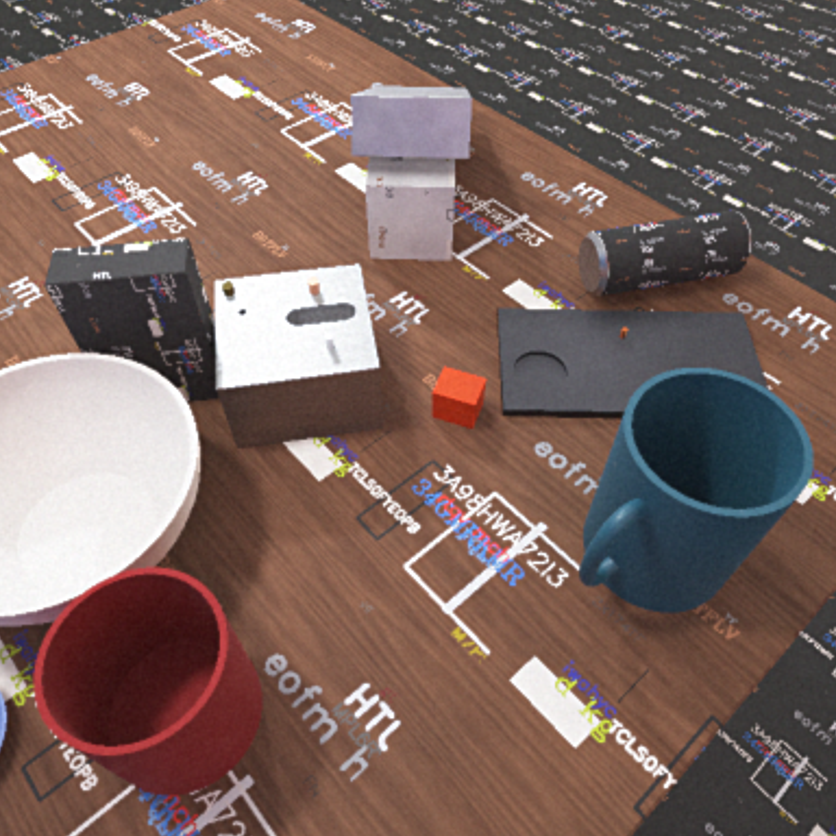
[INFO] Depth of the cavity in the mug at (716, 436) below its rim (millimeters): 120
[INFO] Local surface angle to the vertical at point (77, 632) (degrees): 0
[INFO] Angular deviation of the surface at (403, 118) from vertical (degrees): 26
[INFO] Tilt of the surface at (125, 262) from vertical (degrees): 90
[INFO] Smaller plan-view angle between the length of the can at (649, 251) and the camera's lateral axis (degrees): 13
